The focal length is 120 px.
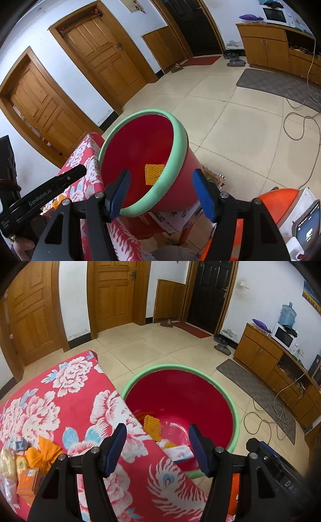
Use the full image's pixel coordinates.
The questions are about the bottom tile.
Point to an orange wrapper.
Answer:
(43, 454)

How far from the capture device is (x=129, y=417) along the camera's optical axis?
0.606 feet

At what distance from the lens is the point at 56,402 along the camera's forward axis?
182 millimetres

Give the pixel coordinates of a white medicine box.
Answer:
(178, 452)

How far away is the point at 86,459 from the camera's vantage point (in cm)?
6.2

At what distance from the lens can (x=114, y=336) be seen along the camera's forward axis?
5.116 feet

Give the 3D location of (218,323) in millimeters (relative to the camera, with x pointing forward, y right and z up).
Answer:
(1793, 1084, 1272)

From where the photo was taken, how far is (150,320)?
6.468 feet

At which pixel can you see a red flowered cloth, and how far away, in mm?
(66, 401), 187 mm

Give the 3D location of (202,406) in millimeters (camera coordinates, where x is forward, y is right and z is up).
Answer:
(332, 121, -35)

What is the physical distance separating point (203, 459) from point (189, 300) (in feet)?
9.316

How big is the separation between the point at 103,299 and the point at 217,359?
1.862m

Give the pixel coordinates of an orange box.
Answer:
[27,481]

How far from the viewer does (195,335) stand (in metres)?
1.879

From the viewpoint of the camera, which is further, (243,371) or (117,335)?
(117,335)

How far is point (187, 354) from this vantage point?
1387mm

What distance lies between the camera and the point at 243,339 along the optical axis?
120.4 centimetres

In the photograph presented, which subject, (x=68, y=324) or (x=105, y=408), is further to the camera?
(x=68, y=324)

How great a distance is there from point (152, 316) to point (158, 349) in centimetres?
105.7

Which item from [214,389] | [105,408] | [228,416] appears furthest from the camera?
[214,389]

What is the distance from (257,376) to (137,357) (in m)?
1.553
